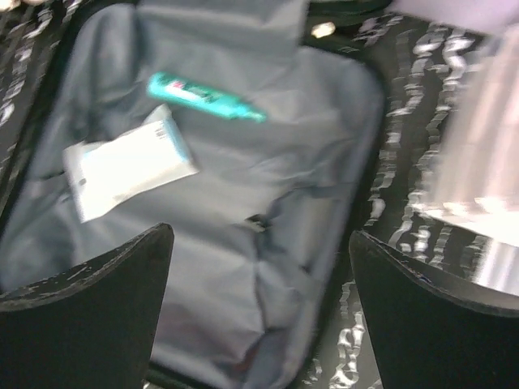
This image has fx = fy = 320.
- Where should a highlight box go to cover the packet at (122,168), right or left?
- Left.
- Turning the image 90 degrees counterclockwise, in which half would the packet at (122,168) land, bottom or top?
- Bottom.
